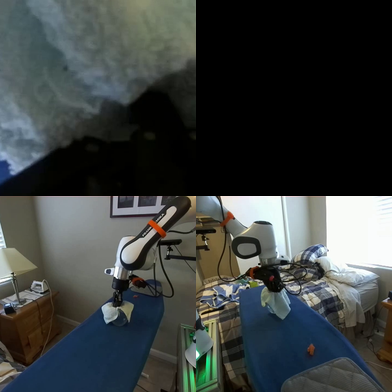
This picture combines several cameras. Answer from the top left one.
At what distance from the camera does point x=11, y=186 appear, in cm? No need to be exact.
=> 10 centimetres
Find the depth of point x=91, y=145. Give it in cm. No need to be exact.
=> 12 centimetres
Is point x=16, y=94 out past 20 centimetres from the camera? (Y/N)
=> N
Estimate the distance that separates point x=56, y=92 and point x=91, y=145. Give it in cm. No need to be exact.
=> 3 centimetres
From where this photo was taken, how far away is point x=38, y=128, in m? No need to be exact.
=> 0.14 metres
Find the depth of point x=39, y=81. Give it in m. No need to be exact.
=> 0.15 metres
